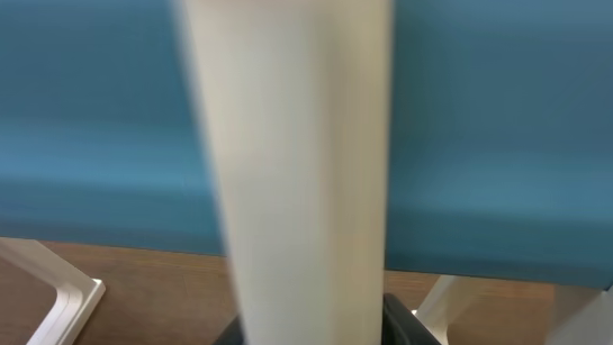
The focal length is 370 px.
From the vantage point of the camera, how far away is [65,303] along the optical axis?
0.303 meters

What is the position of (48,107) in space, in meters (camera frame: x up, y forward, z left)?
(0.015, 0.087, 0.059)

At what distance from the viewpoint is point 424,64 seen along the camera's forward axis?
0.233 feet

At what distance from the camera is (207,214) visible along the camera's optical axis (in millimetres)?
90

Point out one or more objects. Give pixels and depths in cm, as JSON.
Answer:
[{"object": "pipette", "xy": [303, 182], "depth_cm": 5.5}]

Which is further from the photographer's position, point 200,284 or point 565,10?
point 200,284

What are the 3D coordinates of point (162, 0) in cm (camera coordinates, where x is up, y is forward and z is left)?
(3.3, 7.3, 2.8)

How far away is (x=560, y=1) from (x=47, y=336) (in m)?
0.361

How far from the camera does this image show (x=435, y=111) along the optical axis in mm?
74

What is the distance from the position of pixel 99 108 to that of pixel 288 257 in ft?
0.191

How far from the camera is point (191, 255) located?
36.5 centimetres

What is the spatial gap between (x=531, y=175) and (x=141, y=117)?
3.40 inches

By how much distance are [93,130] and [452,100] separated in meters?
0.081

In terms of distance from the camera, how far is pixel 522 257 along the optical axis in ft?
0.267

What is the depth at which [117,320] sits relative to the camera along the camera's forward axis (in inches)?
12.28

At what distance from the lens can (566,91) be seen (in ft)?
0.226

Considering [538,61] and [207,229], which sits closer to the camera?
[538,61]

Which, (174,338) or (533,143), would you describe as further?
(174,338)
